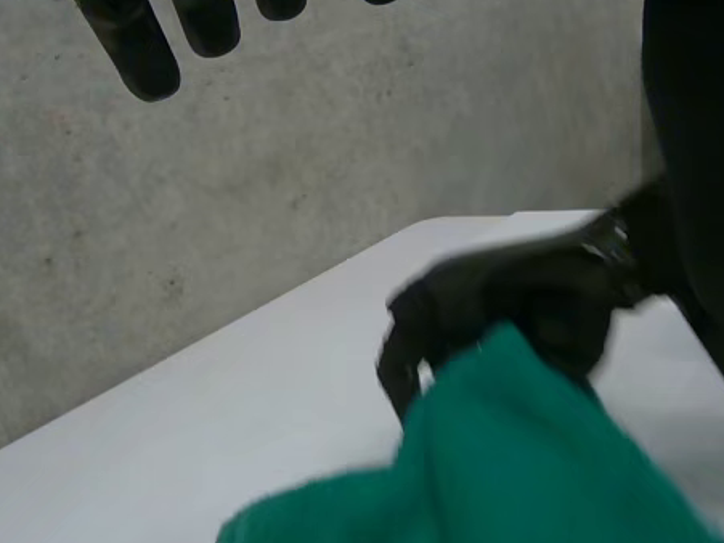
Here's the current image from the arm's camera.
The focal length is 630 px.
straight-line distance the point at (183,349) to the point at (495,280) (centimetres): 55.6
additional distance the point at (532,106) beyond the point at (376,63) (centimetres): 29.7
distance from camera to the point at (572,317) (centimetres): 26.3
